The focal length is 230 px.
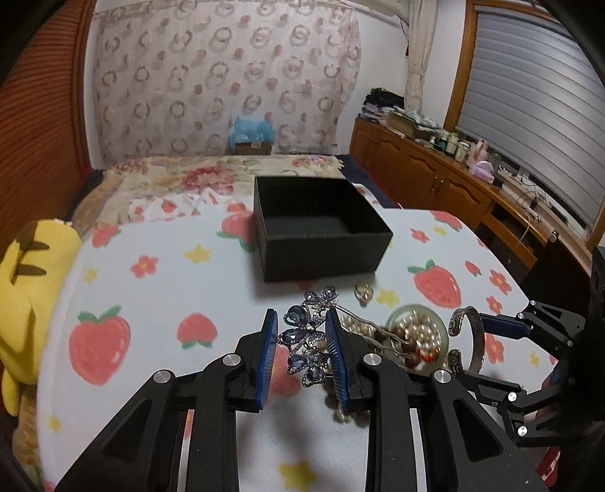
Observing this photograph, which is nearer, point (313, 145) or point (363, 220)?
point (363, 220)

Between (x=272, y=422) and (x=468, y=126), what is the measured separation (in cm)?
214.5

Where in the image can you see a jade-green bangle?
[415, 313]

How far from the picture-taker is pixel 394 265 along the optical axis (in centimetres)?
27.6

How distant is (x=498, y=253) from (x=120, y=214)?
188.2 cm

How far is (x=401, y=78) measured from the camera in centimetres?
165.8

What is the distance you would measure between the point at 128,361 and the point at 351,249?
9.06 inches

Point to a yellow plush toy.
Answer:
[26,284]

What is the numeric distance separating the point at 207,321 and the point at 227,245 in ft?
0.331

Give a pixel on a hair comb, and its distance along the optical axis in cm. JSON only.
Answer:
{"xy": [306, 337], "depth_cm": 11.9}

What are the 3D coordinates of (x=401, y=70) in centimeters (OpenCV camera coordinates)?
(100.7, -189.2, 162.1)

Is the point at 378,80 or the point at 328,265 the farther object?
the point at 378,80

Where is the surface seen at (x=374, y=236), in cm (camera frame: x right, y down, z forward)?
(6.9, -2.0, 21.6)

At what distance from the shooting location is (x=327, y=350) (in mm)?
115

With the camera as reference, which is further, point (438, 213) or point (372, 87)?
point (372, 87)

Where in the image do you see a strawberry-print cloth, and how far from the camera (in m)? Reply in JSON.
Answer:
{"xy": [151, 295], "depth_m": 0.193}

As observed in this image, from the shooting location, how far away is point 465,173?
1.073 m

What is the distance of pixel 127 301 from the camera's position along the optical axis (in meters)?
0.180

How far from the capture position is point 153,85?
3.828ft

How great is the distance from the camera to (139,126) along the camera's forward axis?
1350mm

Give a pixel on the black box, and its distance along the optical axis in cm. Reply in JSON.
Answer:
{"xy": [321, 227], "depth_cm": 31.2}

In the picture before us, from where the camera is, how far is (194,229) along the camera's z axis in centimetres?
27.4
